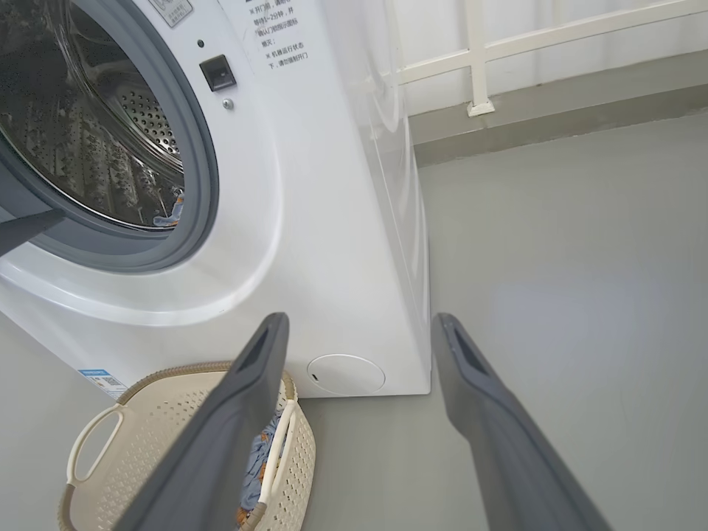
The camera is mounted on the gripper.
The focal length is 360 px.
> In this photo, does the spot at [274, 99] lie less than 610mm from the point the shot was taken from?
Yes.
> How much is the distance from the spot at [274, 99] to the spot at [73, 372] (millimetres)?
836
> What's the camera's distance to the spot at [73, 372] (millimetres)?
773
> How far from the camera would you say the spot at [231, 293] is (millimetres)?
425
